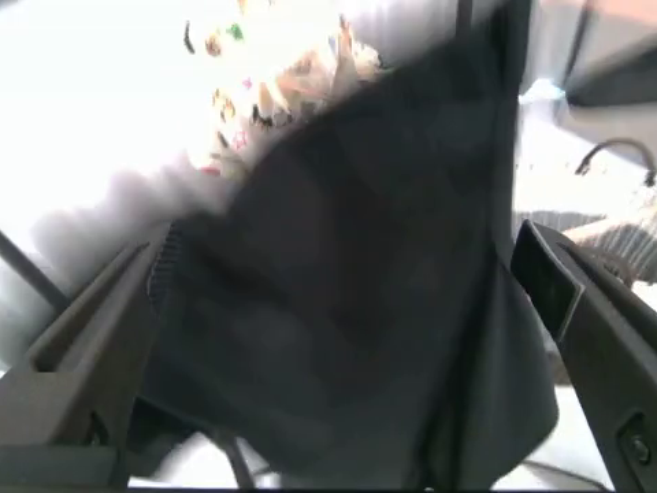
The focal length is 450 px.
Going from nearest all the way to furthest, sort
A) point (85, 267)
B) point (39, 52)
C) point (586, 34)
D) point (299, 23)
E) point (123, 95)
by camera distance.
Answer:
point (299, 23) → point (39, 52) → point (123, 95) → point (85, 267) → point (586, 34)

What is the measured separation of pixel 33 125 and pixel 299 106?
75.9 centimetres

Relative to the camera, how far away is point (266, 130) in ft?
2.195

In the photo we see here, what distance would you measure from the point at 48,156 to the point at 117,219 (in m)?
0.265

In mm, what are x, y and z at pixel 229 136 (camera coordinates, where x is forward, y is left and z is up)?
(704, 159, 176)

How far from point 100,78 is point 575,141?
5.452 feet

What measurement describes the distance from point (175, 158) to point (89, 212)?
0.289m

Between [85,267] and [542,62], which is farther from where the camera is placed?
[542,62]

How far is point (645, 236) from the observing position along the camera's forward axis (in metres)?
1.059

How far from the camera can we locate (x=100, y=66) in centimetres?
98.8

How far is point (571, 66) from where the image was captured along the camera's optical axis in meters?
1.742

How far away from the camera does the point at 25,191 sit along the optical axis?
3.572 feet

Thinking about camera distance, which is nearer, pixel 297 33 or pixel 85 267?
pixel 297 33

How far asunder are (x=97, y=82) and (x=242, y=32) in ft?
2.075

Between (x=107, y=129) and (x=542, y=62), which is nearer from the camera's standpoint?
(x=107, y=129)

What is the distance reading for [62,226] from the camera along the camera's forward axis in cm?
120.4

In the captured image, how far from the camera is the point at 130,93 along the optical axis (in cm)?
106.0

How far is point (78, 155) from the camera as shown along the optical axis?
3.597 ft

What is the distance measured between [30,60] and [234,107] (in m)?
0.591

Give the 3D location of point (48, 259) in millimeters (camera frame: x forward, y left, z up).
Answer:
(1224, 798, -37)

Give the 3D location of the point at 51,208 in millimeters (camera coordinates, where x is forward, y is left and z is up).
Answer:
(1154, 744, 101)

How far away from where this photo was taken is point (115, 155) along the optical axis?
45.09 inches

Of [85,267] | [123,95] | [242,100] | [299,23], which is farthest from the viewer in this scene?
[85,267]
